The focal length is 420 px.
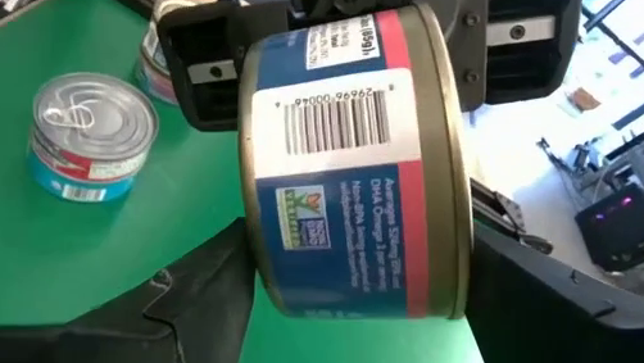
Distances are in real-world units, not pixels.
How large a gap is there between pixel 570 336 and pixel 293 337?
1.090ft

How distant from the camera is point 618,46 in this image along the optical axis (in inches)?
141.75

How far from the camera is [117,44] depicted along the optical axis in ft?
1.477

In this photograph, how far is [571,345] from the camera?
6.3cm

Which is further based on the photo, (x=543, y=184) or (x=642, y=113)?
(x=642, y=113)

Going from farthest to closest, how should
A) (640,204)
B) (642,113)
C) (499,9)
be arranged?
(642,113), (640,204), (499,9)

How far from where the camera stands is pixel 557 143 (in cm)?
390.9

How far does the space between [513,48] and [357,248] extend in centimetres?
14.5

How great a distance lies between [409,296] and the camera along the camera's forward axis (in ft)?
0.304

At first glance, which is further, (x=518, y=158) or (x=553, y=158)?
(x=553, y=158)

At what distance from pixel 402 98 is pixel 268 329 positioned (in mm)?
320

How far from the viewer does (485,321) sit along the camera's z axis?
8.8cm

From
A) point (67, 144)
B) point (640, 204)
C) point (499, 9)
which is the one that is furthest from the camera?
point (640, 204)

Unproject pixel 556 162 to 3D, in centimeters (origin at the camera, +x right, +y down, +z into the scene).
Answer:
(213.4, -17.7, 377.8)

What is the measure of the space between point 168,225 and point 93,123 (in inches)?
4.14

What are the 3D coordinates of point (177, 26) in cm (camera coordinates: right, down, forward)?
(-6.6, -7.1, 18.7)

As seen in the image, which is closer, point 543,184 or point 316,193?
point 316,193

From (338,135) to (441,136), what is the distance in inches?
0.79

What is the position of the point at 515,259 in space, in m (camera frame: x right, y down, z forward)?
(0.036, 0.015, 0.079)

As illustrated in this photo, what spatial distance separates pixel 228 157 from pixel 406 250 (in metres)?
0.383

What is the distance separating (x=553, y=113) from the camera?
405.4 cm

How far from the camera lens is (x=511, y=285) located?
7.8 cm

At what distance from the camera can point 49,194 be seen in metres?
0.322
